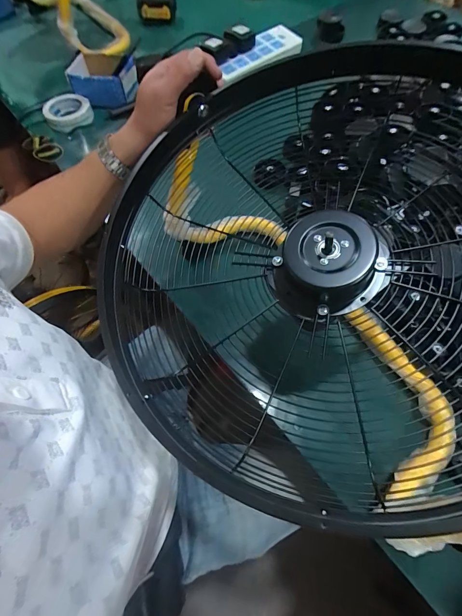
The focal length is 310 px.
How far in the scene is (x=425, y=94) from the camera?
2.452ft

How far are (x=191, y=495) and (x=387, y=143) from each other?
0.759 meters

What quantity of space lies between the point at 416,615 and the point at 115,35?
1915mm

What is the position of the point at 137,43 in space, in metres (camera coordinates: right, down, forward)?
(-0.337, -0.952, 1.128)

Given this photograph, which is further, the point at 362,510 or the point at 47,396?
the point at 362,510

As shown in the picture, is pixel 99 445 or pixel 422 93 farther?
pixel 422 93

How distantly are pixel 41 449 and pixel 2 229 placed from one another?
0.277 meters

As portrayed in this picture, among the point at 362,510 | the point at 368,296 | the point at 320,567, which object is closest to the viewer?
the point at 368,296

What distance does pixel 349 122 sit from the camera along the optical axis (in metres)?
0.670

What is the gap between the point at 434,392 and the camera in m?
0.430

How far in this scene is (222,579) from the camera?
1.009 m

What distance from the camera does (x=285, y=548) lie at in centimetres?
101.3

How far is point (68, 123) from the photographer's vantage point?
0.786 m

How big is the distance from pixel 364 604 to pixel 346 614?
0.059 m

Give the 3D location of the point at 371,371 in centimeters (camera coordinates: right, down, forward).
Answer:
(19.9, 9.0, 44.3)

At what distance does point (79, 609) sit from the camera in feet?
0.598

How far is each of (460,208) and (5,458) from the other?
73.5 cm

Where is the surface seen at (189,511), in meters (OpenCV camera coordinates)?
(-0.063, 0.309, 0.477)

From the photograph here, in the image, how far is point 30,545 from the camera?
0.554 feet

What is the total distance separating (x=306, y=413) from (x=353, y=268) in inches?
8.71

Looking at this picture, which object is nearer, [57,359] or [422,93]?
[57,359]

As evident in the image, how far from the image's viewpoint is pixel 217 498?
487mm

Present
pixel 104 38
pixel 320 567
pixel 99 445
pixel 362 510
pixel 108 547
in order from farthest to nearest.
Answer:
pixel 104 38, pixel 320 567, pixel 362 510, pixel 99 445, pixel 108 547
